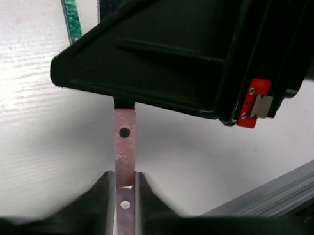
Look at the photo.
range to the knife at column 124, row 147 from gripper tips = 0.03 m
